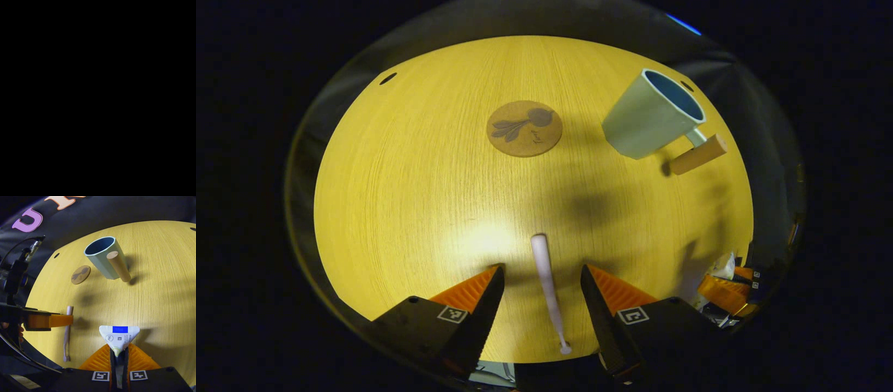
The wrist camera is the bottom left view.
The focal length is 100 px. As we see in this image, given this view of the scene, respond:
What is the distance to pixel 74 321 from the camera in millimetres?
246

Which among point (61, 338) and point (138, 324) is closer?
point (138, 324)

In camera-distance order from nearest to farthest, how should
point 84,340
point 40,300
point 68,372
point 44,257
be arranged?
point 68,372
point 84,340
point 40,300
point 44,257

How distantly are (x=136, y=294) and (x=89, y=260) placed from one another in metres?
0.235

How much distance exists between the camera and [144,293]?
181 millimetres

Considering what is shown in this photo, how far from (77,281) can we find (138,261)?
0.191m

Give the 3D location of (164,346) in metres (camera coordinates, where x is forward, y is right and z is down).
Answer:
(0.116, 0.103, 0.096)

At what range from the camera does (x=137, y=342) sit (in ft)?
0.474

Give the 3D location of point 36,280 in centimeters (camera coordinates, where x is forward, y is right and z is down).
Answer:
(59.0, -41.9, -10.8)

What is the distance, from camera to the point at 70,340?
0.229m

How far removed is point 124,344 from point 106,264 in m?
0.157

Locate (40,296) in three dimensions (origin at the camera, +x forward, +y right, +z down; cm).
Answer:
(44.0, -28.4, 0.5)

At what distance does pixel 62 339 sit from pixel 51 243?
73.0 cm

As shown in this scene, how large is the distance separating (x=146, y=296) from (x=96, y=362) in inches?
6.04

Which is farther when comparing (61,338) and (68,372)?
(61,338)

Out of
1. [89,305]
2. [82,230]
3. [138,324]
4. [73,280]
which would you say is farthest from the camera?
[82,230]

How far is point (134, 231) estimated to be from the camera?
1.040 ft

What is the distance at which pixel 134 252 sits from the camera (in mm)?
252

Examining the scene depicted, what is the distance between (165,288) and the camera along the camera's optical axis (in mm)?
161

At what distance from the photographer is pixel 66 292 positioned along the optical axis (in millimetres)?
322

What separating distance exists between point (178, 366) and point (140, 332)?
10.4 centimetres

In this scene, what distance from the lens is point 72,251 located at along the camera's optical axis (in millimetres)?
477

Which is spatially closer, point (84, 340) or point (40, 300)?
point (84, 340)
